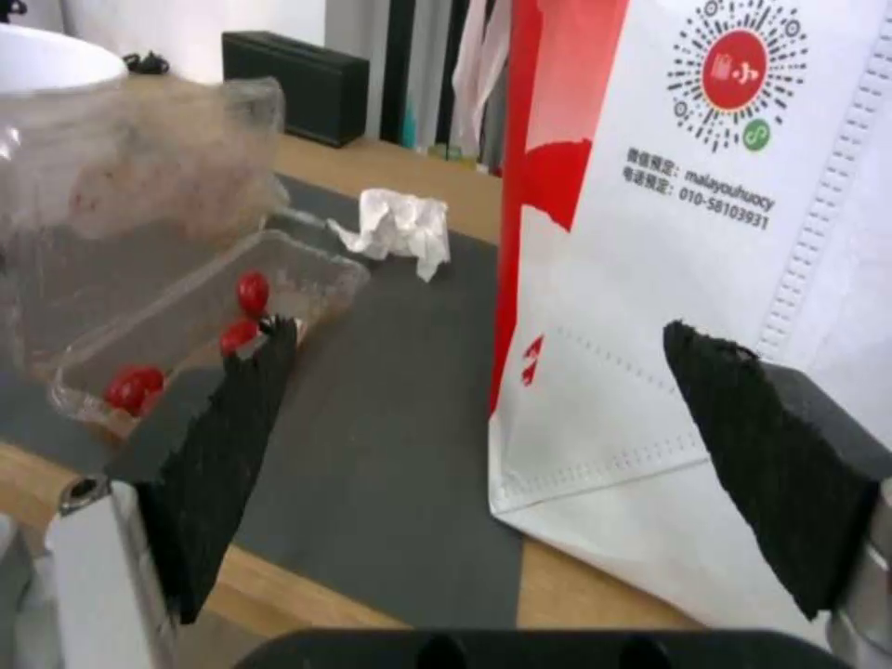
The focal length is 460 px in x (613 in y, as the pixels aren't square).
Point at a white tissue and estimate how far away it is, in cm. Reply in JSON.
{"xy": [400, 224], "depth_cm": 46.1}
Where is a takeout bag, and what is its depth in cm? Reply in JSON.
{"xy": [698, 159], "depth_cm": 18.3}
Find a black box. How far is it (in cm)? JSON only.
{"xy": [323, 82], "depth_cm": 69.1}
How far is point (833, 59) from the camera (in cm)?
16.2
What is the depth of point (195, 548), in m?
0.08
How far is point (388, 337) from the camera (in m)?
0.37
